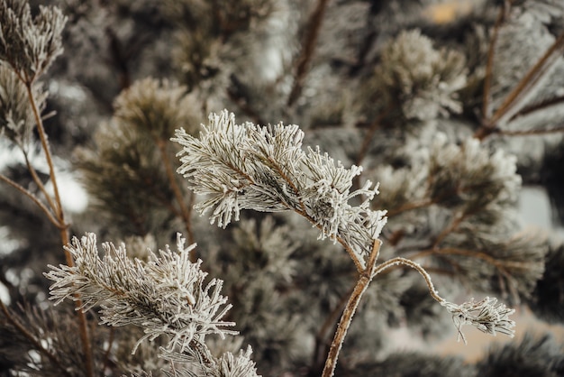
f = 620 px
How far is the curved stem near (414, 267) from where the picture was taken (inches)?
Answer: ~17.5 in
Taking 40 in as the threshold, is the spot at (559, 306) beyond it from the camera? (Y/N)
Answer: N
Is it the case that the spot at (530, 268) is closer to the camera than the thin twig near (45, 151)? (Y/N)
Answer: N
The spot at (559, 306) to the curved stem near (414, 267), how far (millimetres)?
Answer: ~424 mm
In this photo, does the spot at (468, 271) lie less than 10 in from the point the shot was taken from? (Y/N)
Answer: N
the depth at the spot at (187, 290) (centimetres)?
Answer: ~42.3 cm
